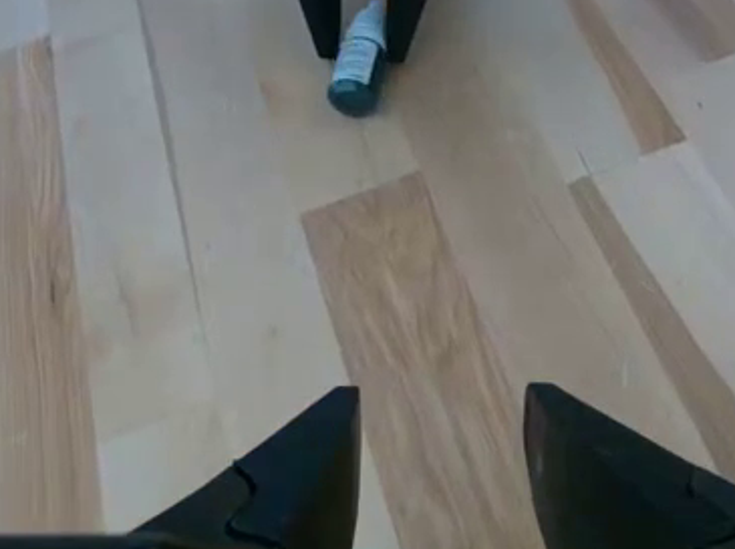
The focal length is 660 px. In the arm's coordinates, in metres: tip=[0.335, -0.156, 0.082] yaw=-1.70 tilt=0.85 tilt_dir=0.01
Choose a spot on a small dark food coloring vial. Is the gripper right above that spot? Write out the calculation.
Small dark food coloring vial: pixel (363, 53)
Going straight down, the gripper lands at: (473, 512)
Gap right in the picture ≈ -0.029 m
Gap up in the picture ≈ 0.160 m
Picture right, in the arm's axes = (cos(yaw), sin(yaw)) = (cos(-1.70), sin(-1.70)) = (-0.129, -0.992)
Picture up, in the arm's axes = (-sin(yaw), cos(yaw)) = (0.992, -0.129)
Move = gap right * picture right + gap up * picture up = -0.029 * (-0.129, -0.992) + 0.160 * (0.992, -0.129) = (0.162, 0.008) m
Target = tip + move = (0.335, -0.156) + (0.162, 0.008) = (0.497, -0.148) m
Length of the move = sqrt(0.162^2 + 0.008^2) = 0.162 m
Lined up (within 0.02 m)? 0.162 >= 0.02, so no
